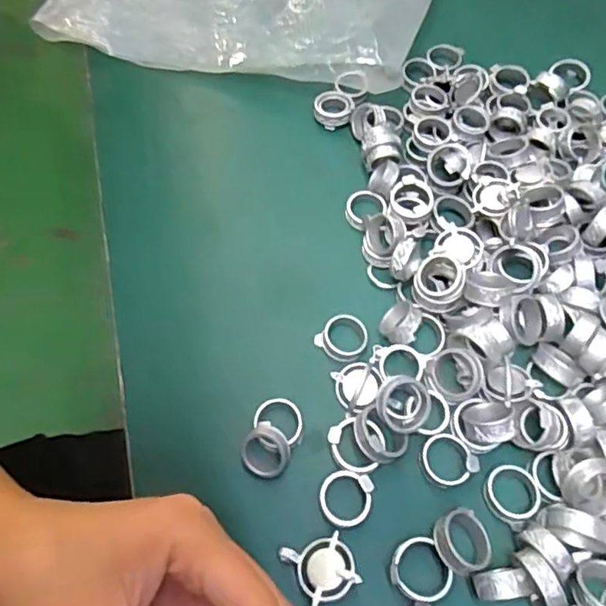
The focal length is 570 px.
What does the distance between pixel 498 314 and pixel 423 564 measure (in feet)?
0.418

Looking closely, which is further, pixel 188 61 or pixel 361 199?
pixel 188 61

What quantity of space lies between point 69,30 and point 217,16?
0.392 ft

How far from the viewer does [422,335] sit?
13.11 inches

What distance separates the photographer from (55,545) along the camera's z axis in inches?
8.27

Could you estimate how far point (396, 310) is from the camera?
1.094ft

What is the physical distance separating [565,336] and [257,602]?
0.687 feet

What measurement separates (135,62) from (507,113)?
275mm

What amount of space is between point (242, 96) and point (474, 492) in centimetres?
29.1

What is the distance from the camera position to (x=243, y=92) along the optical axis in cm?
40.1

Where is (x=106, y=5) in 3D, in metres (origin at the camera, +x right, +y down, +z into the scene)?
(-0.162, -0.245, 0.434)

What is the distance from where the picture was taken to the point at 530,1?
467mm

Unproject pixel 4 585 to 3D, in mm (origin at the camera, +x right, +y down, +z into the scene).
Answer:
(-102, 94, 206)

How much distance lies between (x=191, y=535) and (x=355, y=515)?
0.106 meters

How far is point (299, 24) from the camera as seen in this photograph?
392mm

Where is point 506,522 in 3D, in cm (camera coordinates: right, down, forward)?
(9.6, 10.2, 29.7)

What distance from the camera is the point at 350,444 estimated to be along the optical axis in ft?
1.012

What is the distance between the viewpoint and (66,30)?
423 millimetres

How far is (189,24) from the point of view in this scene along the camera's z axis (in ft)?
1.390
